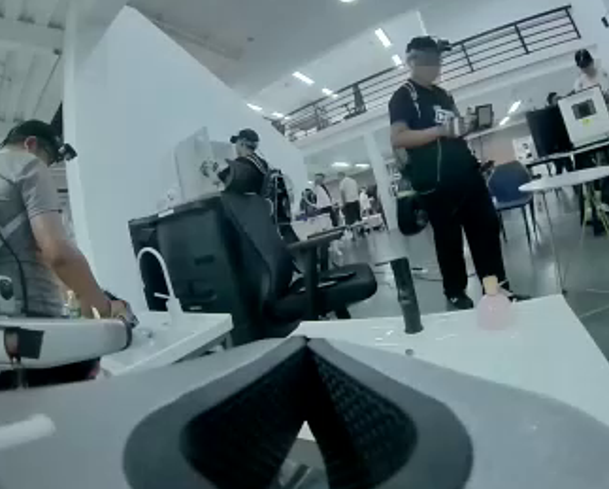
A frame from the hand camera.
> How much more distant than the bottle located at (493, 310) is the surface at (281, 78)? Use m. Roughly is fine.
6.4
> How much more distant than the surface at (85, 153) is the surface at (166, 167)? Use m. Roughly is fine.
1.2
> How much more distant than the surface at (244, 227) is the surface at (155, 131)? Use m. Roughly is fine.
1.1
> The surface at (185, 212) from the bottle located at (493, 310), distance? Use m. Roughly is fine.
1.4
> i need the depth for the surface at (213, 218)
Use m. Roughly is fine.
1.4
